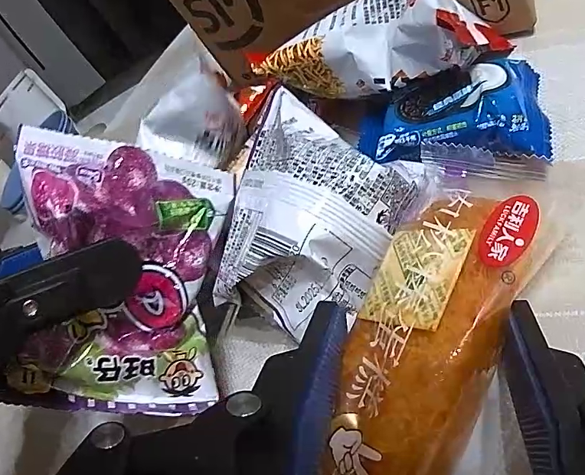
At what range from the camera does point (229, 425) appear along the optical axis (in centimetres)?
7.9

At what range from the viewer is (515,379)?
0.307ft

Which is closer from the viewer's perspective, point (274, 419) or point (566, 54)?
point (274, 419)

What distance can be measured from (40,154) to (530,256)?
0.591 feet

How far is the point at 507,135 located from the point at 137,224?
0.136 meters

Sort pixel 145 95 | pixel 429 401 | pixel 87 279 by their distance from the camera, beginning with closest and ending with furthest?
pixel 429 401 → pixel 87 279 → pixel 145 95

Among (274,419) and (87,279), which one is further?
(87,279)

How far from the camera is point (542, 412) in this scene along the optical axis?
0.073 meters

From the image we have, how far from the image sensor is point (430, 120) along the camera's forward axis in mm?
155

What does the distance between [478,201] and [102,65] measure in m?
3.214

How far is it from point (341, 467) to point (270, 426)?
0.137 feet

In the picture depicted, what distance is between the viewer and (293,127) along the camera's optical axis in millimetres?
166

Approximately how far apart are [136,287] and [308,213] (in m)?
0.070

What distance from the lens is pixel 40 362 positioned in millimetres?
154

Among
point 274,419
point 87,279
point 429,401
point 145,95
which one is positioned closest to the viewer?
point 274,419

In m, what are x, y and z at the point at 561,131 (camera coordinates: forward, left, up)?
(0.155, -0.102, 0.041)

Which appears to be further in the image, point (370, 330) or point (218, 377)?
point (218, 377)

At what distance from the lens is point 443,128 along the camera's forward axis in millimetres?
150

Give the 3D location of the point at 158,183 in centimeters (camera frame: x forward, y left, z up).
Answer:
(17.8, 5.3, 2.0)

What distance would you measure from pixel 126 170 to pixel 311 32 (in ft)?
0.301

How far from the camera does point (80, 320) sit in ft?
0.526

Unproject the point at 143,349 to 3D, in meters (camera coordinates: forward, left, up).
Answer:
(0.167, 0.057, -0.041)

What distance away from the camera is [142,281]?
0.557 ft
